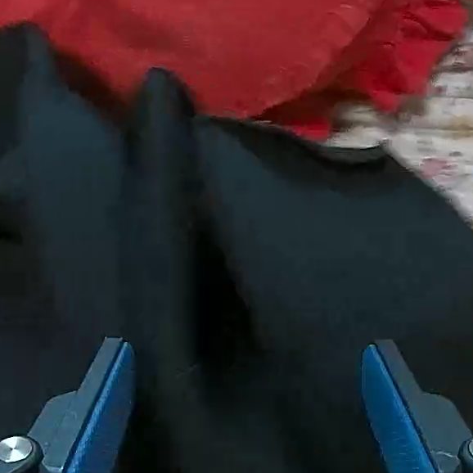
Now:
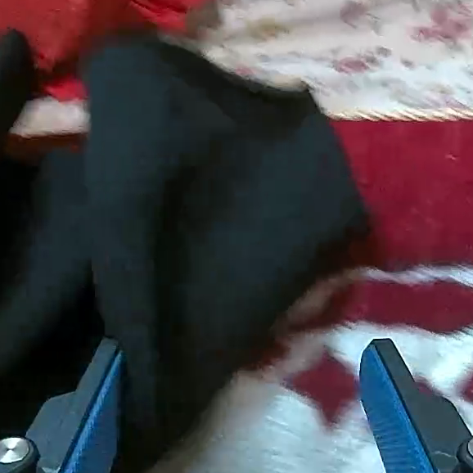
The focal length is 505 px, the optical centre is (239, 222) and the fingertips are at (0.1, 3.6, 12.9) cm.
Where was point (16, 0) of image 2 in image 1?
[252, 40]
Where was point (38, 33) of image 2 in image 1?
[265, 79]
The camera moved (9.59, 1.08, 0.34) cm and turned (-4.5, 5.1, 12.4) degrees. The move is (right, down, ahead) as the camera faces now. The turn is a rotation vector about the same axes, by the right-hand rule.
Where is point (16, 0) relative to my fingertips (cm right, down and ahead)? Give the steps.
In image 1: (252, 40)
Lens distortion: too large to triangulate
Estimated depth ≈ 26.5 cm
Right of the camera ≈ -13.6 cm
Down from the camera ≈ -13.6 cm
From the fingertips = (right, down, depth) - fingertips = (-13.6, -13.6, 26.5) - (0.1, 3.6, 12.9) = (-13.7, -17.2, 13.6) cm
Would the fingertips close on that exact spot? no
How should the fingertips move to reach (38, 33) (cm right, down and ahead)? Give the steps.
In image 1: (265, 79)
Lens distortion: too large to triangulate
Estimated depth ≈ 28.6 cm
Right of the camera ≈ -12.7 cm
Down from the camera ≈ -12.0 cm
From the fingertips = (right, down, depth) - fingertips = (-12.7, -12.0, 28.6) - (0.1, 3.6, 12.9) = (-12.8, -15.6, 15.7) cm
Would the fingertips close on that exact spot? no
